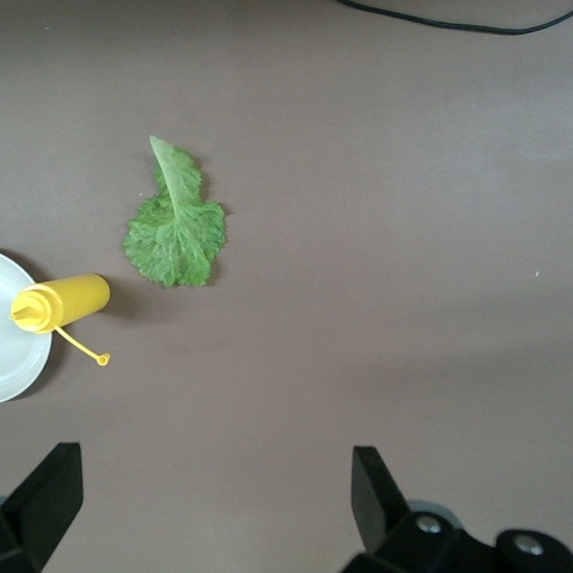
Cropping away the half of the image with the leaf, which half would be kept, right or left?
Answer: right
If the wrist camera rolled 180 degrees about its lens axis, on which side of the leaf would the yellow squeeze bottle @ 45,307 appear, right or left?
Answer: right
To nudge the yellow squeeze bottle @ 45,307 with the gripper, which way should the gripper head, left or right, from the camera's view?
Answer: left
